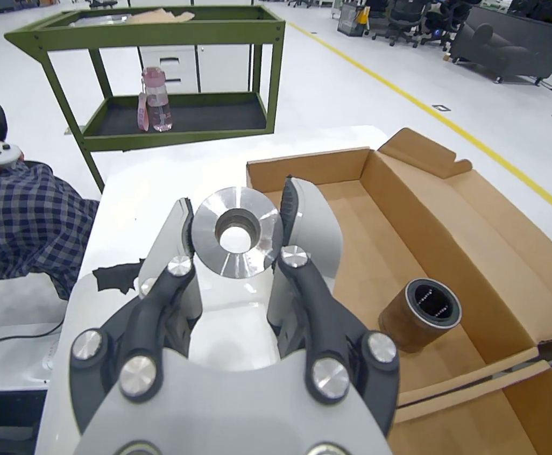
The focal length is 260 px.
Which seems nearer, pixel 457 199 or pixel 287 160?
pixel 287 160

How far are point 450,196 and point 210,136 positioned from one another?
678 millimetres

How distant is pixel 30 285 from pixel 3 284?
11.3cm

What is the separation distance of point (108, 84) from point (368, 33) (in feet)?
13.59

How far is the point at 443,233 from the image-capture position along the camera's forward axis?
12.94 inches

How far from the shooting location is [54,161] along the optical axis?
1326mm

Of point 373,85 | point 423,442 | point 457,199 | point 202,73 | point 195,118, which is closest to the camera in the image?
point 423,442

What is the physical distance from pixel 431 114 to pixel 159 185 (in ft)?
7.42

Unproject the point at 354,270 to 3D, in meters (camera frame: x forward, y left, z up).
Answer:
(0.358, -0.101, -0.056)

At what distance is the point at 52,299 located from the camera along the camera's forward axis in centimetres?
85.4

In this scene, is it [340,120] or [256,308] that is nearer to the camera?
[256,308]

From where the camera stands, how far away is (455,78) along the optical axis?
2.65 metres

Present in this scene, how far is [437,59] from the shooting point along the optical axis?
10.120 feet

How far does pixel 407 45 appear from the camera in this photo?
11.254 ft

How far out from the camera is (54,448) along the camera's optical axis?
0.702 ft

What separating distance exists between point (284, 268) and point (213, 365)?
0.791 ft

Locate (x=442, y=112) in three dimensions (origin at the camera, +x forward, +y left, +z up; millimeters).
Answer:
(2060, -1327, 913)

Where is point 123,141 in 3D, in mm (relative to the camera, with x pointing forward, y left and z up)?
(771, 508, 280)

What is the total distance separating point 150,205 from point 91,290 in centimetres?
21.5

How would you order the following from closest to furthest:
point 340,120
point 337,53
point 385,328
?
point 385,328 → point 340,120 → point 337,53

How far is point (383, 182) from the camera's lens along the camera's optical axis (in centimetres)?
41.6

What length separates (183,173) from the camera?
1.535 ft

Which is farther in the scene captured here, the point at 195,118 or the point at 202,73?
the point at 202,73
